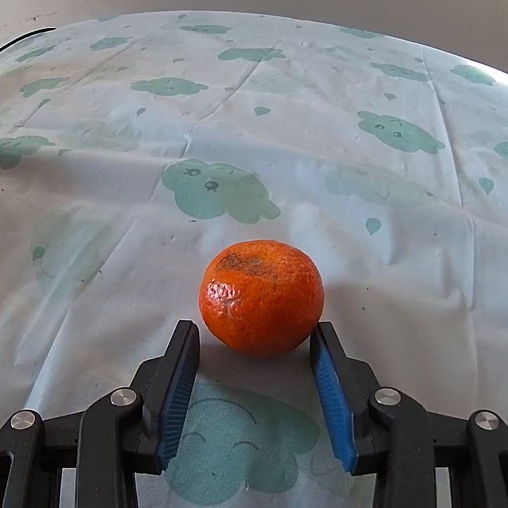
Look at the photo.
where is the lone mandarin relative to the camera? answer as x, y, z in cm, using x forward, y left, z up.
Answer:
(10.3, -0.3, -1.6)
